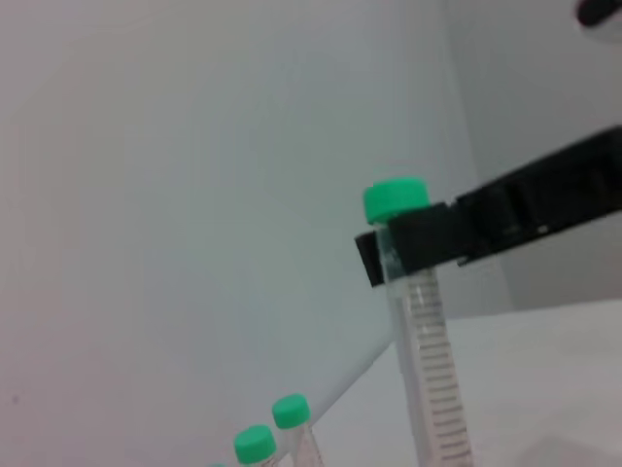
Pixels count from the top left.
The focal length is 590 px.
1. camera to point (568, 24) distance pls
96 centimetres
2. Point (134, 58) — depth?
49 centimetres
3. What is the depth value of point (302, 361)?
59 centimetres
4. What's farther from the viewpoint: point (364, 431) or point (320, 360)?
point (320, 360)
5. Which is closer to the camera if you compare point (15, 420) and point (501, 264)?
point (15, 420)
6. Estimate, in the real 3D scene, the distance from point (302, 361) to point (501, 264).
61 centimetres
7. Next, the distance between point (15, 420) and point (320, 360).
32 centimetres
